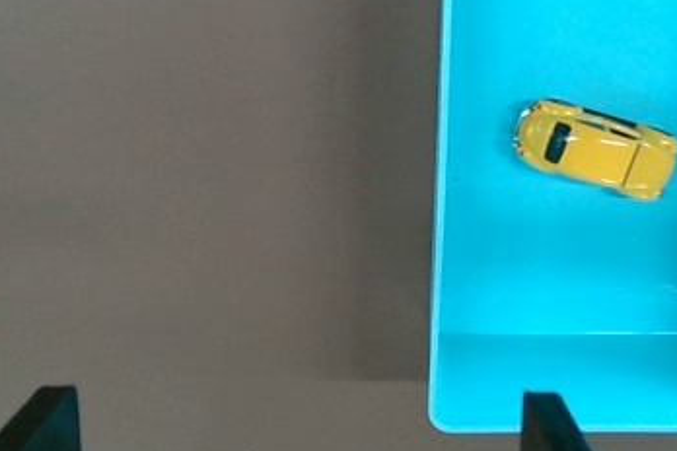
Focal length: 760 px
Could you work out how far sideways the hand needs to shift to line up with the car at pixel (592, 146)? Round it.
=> Right: 0.16 metres
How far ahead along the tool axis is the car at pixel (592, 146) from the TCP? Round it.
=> 0.31 metres
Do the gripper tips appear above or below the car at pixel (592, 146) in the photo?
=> Below
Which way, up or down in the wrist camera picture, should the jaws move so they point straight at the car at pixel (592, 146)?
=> Up
